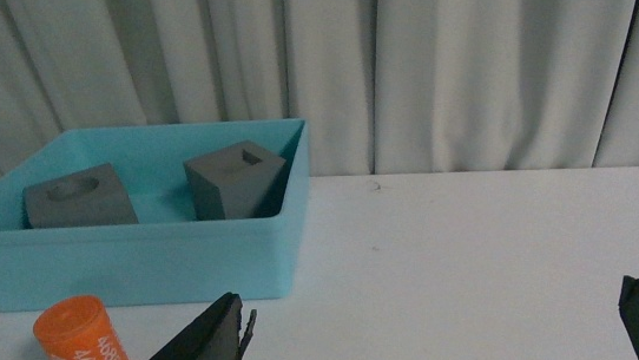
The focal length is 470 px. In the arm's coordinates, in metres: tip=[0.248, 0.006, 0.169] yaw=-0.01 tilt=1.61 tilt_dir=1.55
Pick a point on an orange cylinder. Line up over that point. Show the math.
Orange cylinder: pixel (76, 335)
Spot straight below the gripper: below the image
Error right in the image: about -0.237 m
Error up in the image: about 0.181 m
Image right, in the arm's axes = (cos(yaw), sin(yaw)) = (cos(-0.01), sin(-0.01)) = (1.000, -0.010)
Image up, in the arm's axes = (-sin(yaw), cos(yaw)) = (0.010, 1.000)
Move = error right * image right + error up * image up = -0.237 * (1.000, -0.010) + 0.181 * (0.010, 1.000) = (-0.235, 0.183) m
Target = tip + move = (0.248, 0.006) + (-0.235, 0.183) = (0.013, 0.189) m
Length of the move = sqrt((-0.235)^2 + 0.183^2) = 0.298 m
Lined up already (within 0.02 m)? 0.298 >= 0.02, so no
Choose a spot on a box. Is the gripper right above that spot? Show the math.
Box: pixel (112, 273)
Spot straight below the gripper: below the image
Error right in the image: about -0.268 m
Error up in the image: about 0.286 m
Image right, in the arm's axes = (cos(yaw), sin(yaw)) = (cos(-0.01), sin(-0.01)) = (1.000, -0.010)
Image up, in the arm's axes = (-sin(yaw), cos(yaw)) = (0.010, 1.000)
Move = error right * image right + error up * image up = -0.268 * (1.000, -0.010) + 0.286 * (0.010, 1.000) = (-0.265, 0.289) m
Target = tip + move = (0.248, 0.006) + (-0.265, 0.289) = (-0.017, 0.295) m
Length of the move = sqrt((-0.265)^2 + 0.289^2) = 0.392 m
Lined up (within 0.02 m)? 0.392 >= 0.02, so no
